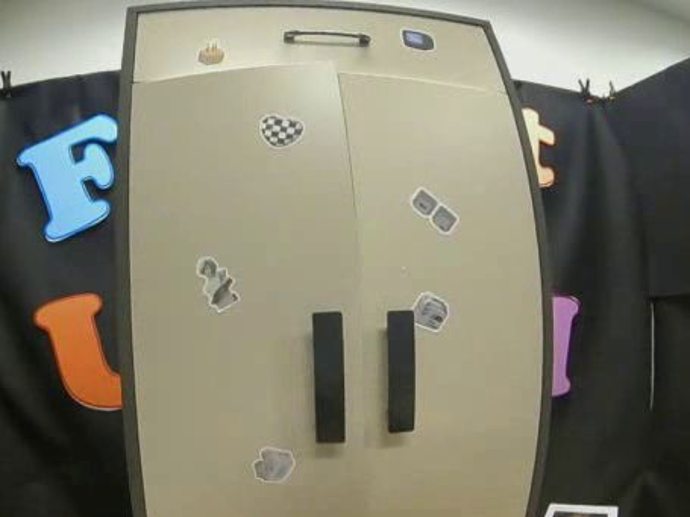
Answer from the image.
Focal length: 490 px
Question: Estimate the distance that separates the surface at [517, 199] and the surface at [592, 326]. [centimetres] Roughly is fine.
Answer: 74

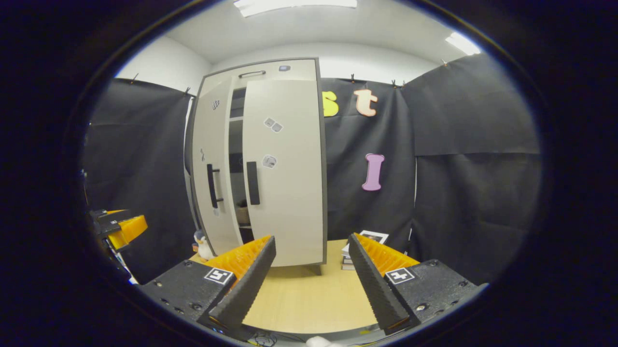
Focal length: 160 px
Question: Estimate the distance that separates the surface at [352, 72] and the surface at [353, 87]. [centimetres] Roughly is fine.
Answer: 24

